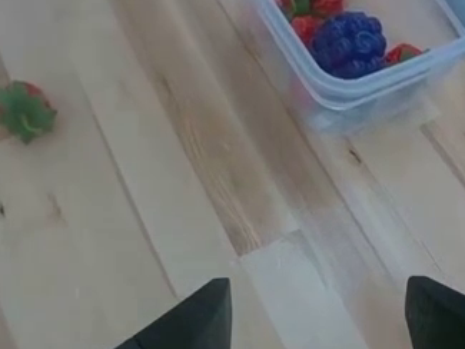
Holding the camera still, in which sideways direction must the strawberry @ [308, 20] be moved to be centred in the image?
left
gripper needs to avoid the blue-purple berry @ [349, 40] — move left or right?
left
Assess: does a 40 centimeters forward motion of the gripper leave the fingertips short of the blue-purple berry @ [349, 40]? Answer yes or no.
no
